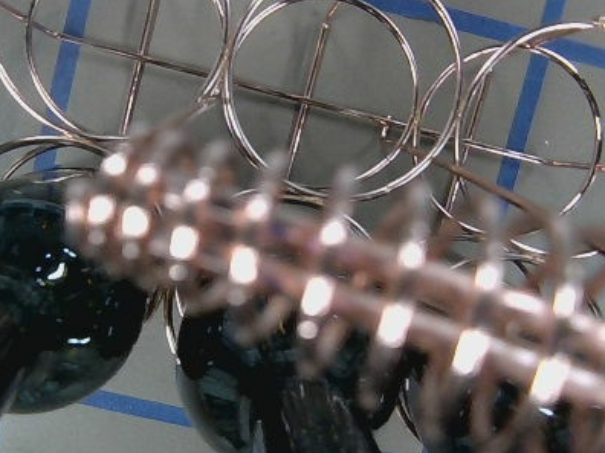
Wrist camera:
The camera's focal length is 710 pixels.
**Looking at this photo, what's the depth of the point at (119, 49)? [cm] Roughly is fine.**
35 centimetres

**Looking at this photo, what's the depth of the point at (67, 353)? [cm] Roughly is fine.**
19 centimetres

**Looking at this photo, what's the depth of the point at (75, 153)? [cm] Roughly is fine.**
36 centimetres

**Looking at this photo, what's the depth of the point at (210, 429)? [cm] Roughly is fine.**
21 centimetres

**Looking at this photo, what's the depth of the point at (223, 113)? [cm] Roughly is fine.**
36 centimetres

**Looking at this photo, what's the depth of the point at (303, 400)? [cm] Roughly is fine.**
16 centimetres

